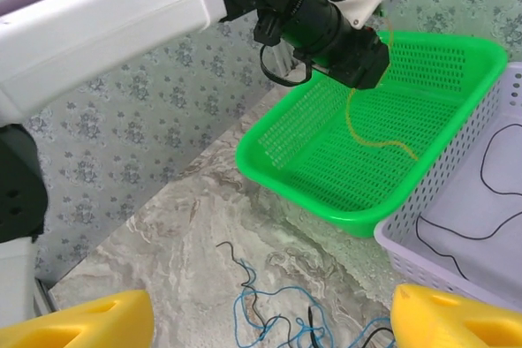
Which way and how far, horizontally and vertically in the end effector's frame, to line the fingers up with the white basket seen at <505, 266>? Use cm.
26.1 centimetres right; 18.1 centimetres down
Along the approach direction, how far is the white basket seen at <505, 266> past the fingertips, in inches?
8.9 inches
